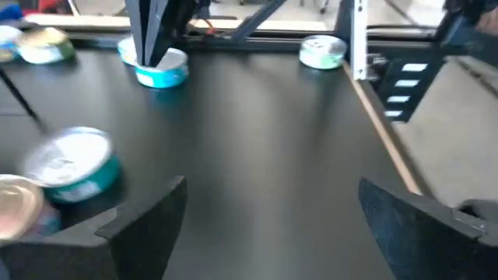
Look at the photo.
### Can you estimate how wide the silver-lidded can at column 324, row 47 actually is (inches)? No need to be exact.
3 in or so.

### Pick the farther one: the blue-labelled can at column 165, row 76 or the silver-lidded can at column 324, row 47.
The silver-lidded can, by depth.

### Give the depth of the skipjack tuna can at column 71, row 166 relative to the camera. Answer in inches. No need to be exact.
About 10 in from the camera.

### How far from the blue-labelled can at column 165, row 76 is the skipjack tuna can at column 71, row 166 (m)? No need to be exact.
I'd say 0.20 m.

